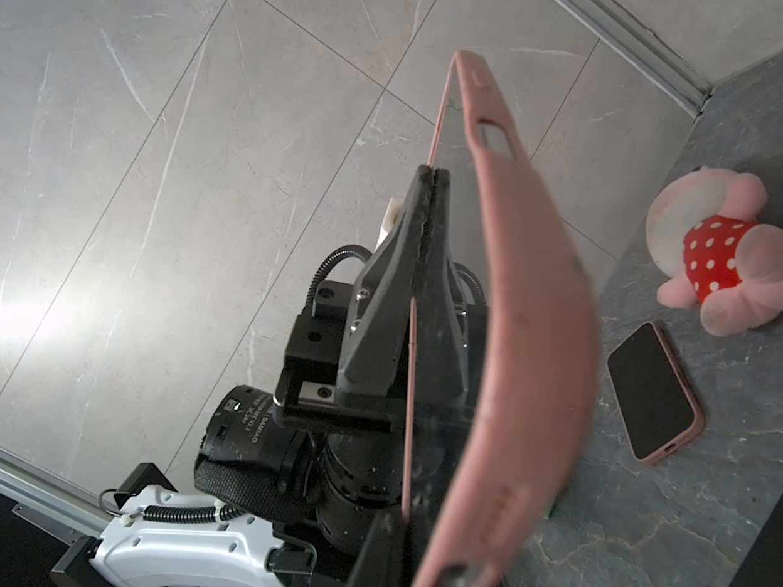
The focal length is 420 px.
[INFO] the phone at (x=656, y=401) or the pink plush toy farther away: The phone.
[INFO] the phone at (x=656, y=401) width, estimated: 2.9 inches.
